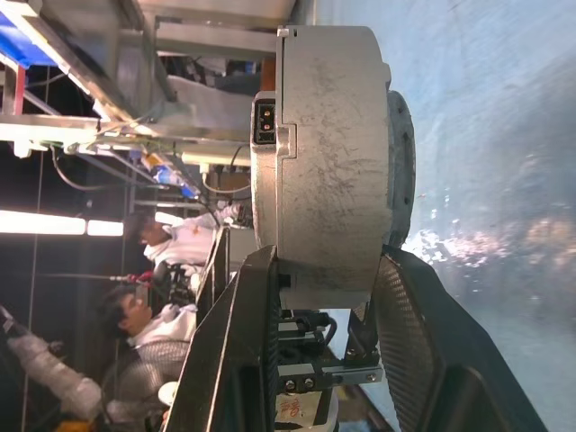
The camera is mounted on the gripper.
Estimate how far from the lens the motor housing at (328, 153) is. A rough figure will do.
8 cm
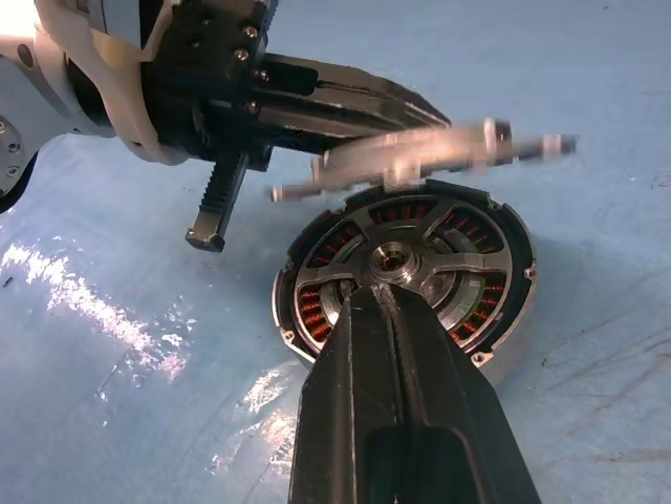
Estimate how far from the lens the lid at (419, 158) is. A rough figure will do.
12 cm
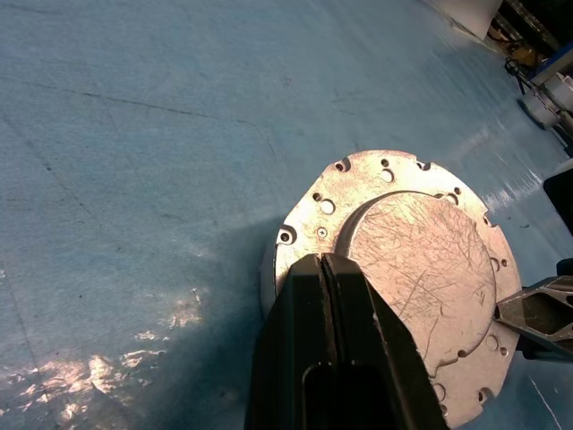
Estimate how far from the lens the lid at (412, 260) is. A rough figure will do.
11 cm
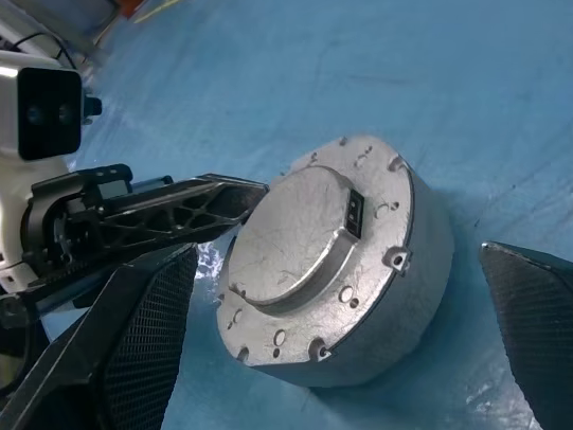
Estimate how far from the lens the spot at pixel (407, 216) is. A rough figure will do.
13 cm
